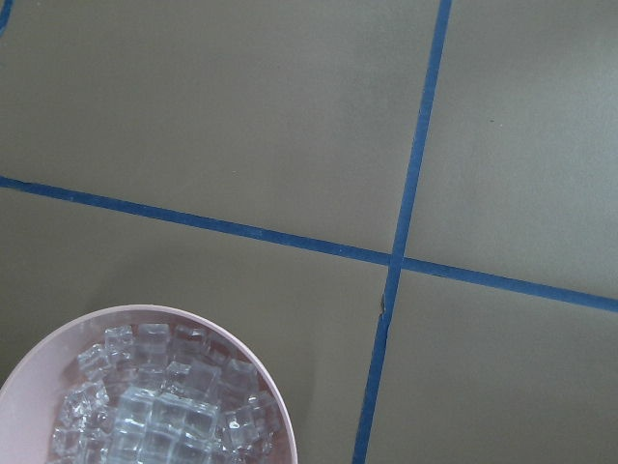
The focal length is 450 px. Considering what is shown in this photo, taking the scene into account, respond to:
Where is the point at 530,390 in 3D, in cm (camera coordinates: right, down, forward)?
(17.7, 12.8, 35.7)

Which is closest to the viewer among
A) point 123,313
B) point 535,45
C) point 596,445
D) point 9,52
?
point 123,313

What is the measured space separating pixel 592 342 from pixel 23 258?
1.593ft

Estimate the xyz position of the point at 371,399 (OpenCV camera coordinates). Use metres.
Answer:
(0.050, 0.137, 0.362)

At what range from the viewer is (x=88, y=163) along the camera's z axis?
1.310 ft

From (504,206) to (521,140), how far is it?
0.059m

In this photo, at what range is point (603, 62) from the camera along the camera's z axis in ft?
1.261

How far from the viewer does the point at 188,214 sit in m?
0.388

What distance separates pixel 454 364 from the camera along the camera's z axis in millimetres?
362

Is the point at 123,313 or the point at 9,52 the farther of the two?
the point at 9,52

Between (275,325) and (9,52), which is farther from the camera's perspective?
(9,52)

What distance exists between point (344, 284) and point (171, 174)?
179mm

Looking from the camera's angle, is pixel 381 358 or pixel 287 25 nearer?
pixel 381 358

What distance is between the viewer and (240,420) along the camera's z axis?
12.41 inches

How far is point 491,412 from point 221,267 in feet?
0.820

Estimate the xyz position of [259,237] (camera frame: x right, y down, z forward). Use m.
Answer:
(-0.044, 0.006, 0.383)

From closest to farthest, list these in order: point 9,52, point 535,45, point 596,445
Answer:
point 596,445
point 535,45
point 9,52

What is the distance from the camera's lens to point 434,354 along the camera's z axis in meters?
0.364

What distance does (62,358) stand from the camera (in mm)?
314

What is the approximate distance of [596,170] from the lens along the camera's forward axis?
1.227ft

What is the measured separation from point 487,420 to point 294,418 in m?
0.154

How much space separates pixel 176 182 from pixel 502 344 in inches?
12.09

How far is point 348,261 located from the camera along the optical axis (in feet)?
1.235
